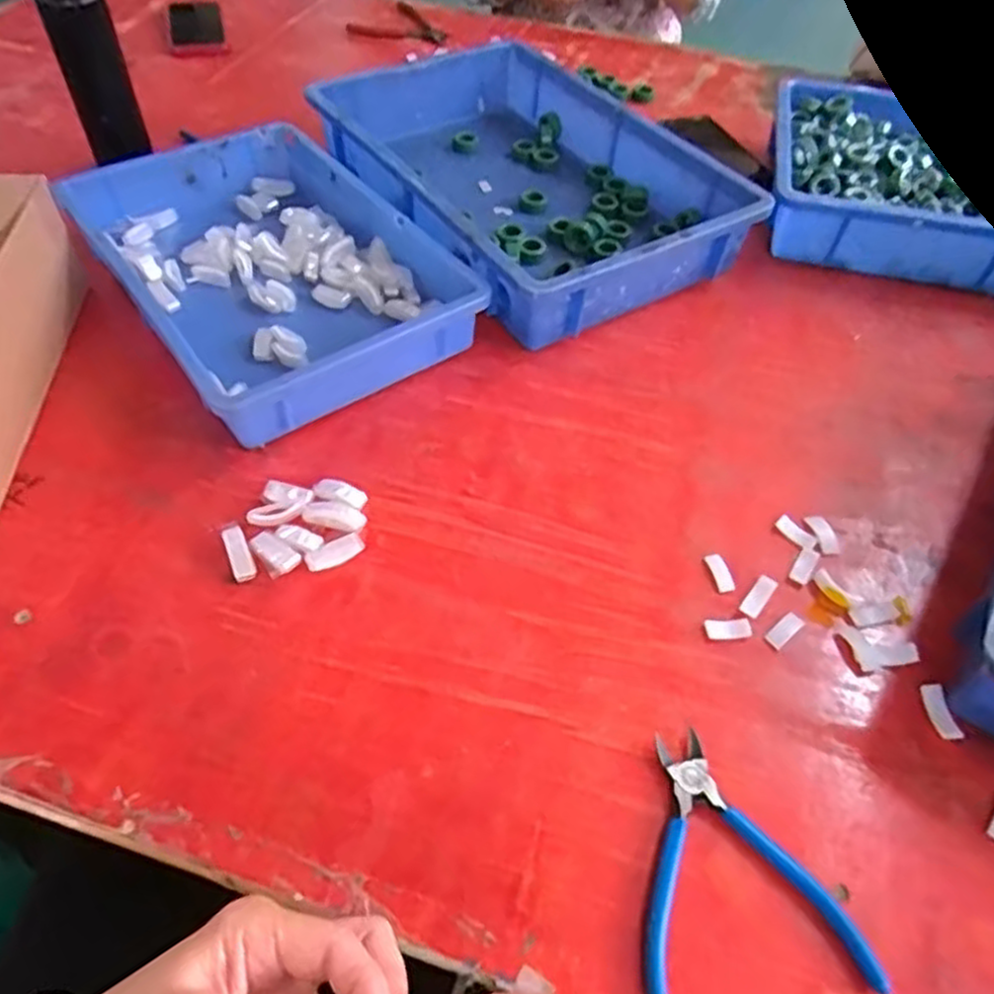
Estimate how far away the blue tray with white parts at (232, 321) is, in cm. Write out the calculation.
Edges: (53, 189), (488, 302)
Physical size ~ 40.9 cm
Apparent size = sqrt((488 - 53)**2 + (302 - 189)**2) = 449 px
Focal length ~ 730 px
Depth = focal length * physical size / apparent size = 730 * 40.9 / 449 = 66.5 cm
